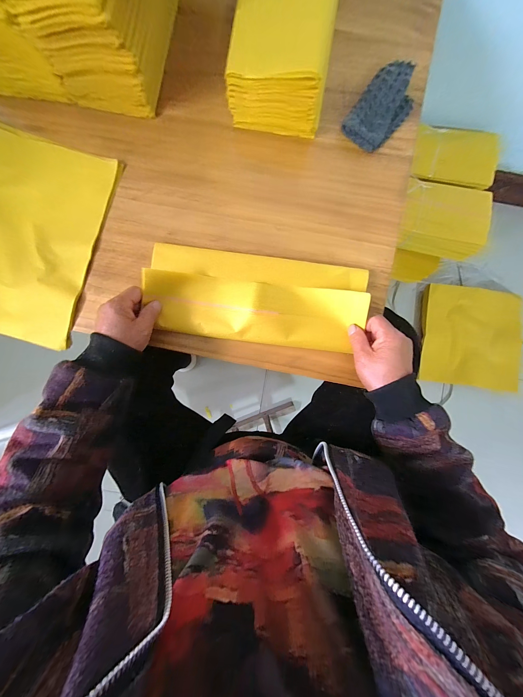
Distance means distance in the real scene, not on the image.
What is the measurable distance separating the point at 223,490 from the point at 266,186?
0.424 m

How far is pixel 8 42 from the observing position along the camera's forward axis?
314 mm

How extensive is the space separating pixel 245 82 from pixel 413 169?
52.4 cm

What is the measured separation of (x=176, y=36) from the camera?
0.376 meters

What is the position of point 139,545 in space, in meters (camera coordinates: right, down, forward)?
(-0.095, 0.153, 0.190)

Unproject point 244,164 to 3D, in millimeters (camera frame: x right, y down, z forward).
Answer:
(-27, -285, 380)

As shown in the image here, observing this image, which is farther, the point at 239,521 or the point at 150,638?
the point at 239,521

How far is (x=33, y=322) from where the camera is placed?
0.373 meters

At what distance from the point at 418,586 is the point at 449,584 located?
0.052 meters

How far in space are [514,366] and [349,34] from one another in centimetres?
91.6

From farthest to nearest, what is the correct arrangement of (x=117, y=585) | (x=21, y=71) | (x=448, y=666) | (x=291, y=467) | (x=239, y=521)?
1. (x=21, y=71)
2. (x=291, y=467)
3. (x=239, y=521)
4. (x=117, y=585)
5. (x=448, y=666)

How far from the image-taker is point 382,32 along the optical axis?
1.223 feet

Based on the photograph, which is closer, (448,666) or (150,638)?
(448,666)

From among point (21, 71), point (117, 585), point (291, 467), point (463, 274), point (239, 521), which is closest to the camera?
point (117, 585)

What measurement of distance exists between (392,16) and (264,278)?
1.446ft

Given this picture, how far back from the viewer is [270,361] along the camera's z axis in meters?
0.369

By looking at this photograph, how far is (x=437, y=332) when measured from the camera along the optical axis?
780mm

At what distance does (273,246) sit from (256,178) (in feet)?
0.358

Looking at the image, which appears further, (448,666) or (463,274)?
(463,274)

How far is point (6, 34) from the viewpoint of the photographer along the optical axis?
305 mm

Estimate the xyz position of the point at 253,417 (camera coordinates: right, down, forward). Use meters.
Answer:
(-0.028, 0.232, 0.822)

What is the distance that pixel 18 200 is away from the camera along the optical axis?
37.7cm

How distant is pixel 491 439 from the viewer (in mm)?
1208
